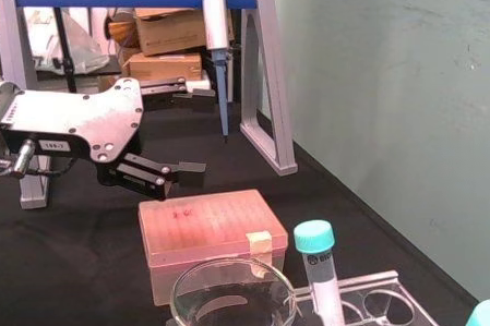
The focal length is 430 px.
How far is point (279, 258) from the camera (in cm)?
36.6
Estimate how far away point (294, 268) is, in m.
0.41
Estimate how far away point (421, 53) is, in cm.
87.5
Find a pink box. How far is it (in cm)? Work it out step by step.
Pixel: (188, 230)
Endpoints: (146, 254), (284, 230)
Size in pixels = sqrt((284 - 146)^2 + (254 - 230)^2) = 140 px
True size: about 11.6 cm
Distance from the camera = focal length * true size / size in pixels = 430 * 11.6 / 140 = 35.6 cm
